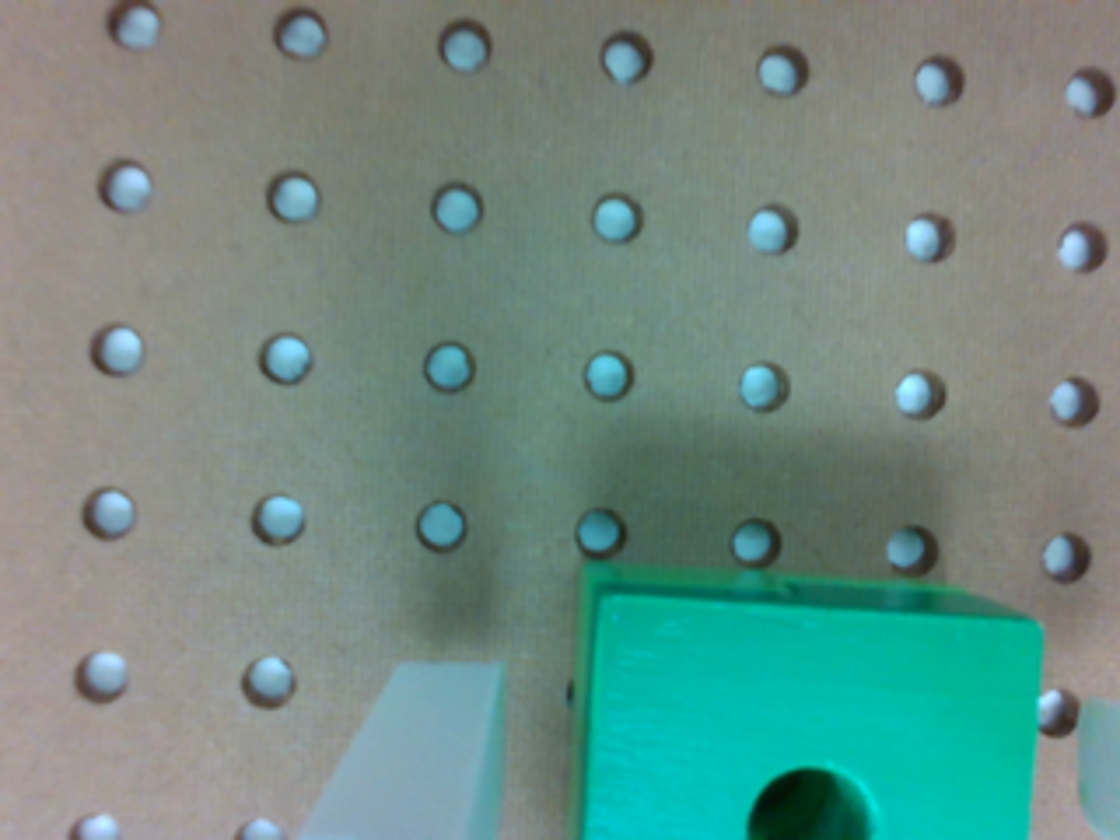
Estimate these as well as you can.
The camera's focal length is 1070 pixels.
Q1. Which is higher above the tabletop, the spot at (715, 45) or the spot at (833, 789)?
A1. It's the spot at (833, 789).

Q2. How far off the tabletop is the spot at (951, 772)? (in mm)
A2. It's 32 millimetres up.

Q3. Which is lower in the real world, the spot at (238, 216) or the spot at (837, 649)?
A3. It's the spot at (238, 216).

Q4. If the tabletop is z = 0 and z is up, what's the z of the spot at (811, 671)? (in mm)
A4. It's 31 millimetres up.

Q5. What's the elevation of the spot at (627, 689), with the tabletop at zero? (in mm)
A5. Its height is 31 millimetres.

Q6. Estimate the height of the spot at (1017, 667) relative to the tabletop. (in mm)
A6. Its height is 32 millimetres.

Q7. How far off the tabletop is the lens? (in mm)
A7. The camera is at 170 millimetres.

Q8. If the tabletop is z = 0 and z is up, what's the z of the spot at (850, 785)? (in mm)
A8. It's 30 millimetres up.

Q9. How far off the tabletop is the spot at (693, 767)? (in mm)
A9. It's 32 millimetres up.

